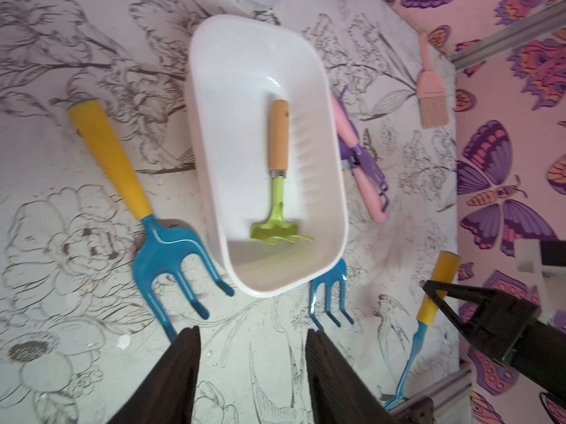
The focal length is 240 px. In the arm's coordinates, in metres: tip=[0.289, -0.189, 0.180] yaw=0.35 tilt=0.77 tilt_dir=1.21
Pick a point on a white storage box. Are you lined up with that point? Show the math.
White storage box: at (238, 110)
Going straight down, the gripper lands at: (166, 276)
Gap right in the picture ≈ 0.076 m
Gap up in the picture ≈ 0.174 m
Picture right, in the arm's axes = (cos(yaw), sin(yaw)) = (cos(0.35), sin(0.35)) = (0.939, 0.343)
Picture up, in the arm's axes = (-sin(yaw), cos(yaw)) = (-0.343, 0.939)
Move = gap right * picture right + gap up * picture up = 0.076 * (0.939, 0.343) + 0.174 * (-0.343, 0.939) = (0.012, 0.189) m
Target = tip + move = (0.289, -0.189) + (0.012, 0.189) = (0.301, 0.000) m
Distance to move = sqrt(0.012^2 + 0.189^2) = 0.189 m
Lined up (within 0.02 m)? 0.189 >= 0.02, so no
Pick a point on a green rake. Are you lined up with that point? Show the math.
Green rake: at (277, 206)
Going straight down, the gripper lands at: (166, 276)
Gap right in the picture ≈ 0.128 m
Gap up in the picture ≈ 0.069 m
Picture right, in the arm's axes = (cos(yaw), sin(yaw)) = (cos(0.35), sin(0.35)) = (0.939, 0.343)
Picture up, in the arm's axes = (-sin(yaw), cos(yaw)) = (-0.343, 0.939)
Move = gap right * picture right + gap up * picture up = 0.128 * (0.939, 0.343) + 0.069 * (-0.343, 0.939) = (0.097, 0.109) m
Target = tip + move = (0.289, -0.189) + (0.097, 0.109) = (0.386, -0.080) m
Distance to move = sqrt(0.097^2 + 0.109^2) = 0.146 m
Lined up (within 0.02 m)? 0.146 >= 0.02, so no
